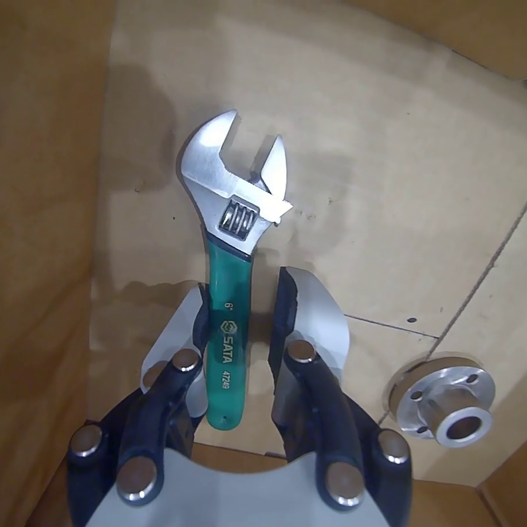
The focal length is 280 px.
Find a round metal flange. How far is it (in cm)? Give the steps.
Location: (440, 403)
Opposite edges: (390, 380), (490, 413)
Size in the image = √((490 - 390)² + (413 - 380)²) = 105 px
Actual size ≈ 5.3 cm
Depth = focal length · actual size / size in the image = 280 · 5.3 / 105 = 14.1 cm
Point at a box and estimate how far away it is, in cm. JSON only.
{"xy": [406, 144], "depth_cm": 10.3}
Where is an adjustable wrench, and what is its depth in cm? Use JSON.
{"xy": [228, 320], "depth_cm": 12.6}
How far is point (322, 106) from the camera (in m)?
0.099
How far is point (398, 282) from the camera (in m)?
0.128
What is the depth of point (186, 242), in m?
0.121
